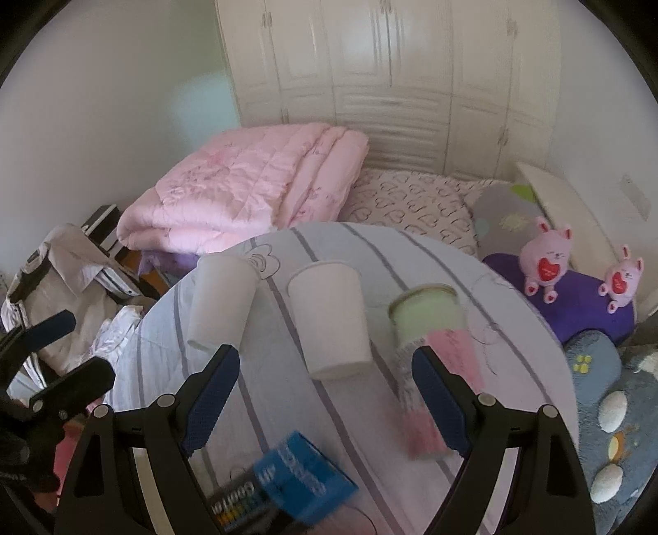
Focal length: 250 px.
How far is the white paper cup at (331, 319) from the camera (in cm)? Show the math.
Physical size ≈ 5.7 cm
Edge pixels: (296, 326), (365, 313)
Apparent size = √((365 − 296)² + (326 − 313)²) = 70 px
Distance from the camera = focal length × physical size / apparent size = 250 × 5.7 / 70 = 20.4 cm
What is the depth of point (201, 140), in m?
2.206
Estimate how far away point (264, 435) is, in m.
0.187
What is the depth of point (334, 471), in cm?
12.1
